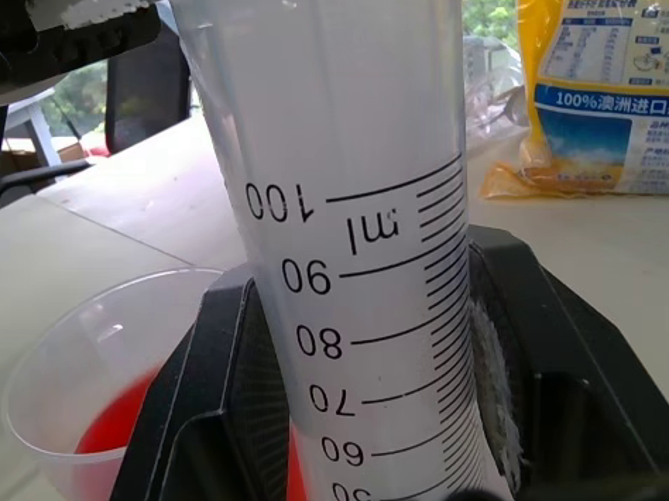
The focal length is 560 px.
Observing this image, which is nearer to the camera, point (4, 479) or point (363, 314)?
point (363, 314)

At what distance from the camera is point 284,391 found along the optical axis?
8.7 centimetres

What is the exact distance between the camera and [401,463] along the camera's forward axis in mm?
86

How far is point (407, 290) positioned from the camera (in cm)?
7.3

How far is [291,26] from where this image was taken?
0.06 metres

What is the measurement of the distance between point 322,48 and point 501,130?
0.43 meters

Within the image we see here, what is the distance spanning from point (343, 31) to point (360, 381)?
0.153ft

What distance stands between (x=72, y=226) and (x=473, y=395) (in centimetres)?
51.9

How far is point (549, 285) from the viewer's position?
7.1cm

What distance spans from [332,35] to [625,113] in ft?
1.06

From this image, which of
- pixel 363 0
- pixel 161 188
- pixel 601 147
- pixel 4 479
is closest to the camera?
pixel 363 0

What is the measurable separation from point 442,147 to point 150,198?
1.712 feet

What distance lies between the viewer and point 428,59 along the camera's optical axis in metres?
0.07

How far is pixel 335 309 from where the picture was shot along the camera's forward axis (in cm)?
7.4

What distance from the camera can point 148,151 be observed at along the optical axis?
0.68 m

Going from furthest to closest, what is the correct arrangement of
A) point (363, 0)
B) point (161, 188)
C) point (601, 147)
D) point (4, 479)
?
point (161, 188), point (601, 147), point (4, 479), point (363, 0)

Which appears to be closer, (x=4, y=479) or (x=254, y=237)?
(x=254, y=237)

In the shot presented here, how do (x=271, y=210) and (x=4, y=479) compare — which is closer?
(x=271, y=210)

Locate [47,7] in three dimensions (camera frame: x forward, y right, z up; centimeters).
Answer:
(11.8, -6.3, 5.3)

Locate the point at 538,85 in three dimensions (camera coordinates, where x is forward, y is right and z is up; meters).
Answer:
(0.359, 0.132, 0.107)

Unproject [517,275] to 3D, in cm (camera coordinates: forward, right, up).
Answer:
(7.3, 2.4, -0.3)

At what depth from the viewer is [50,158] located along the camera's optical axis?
1.22 meters
